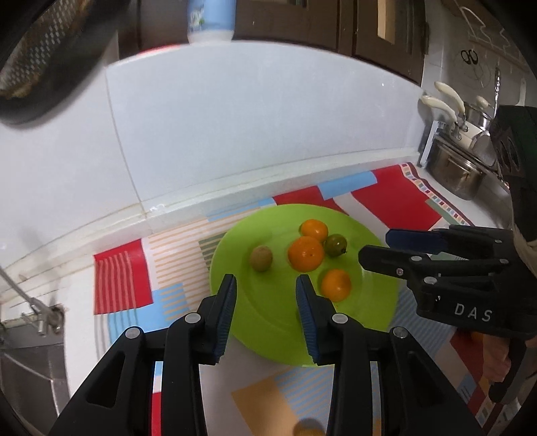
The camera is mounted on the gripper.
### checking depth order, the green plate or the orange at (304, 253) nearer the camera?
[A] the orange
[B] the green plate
B

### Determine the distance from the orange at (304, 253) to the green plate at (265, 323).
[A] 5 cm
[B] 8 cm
B

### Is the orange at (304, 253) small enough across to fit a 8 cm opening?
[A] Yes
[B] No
A

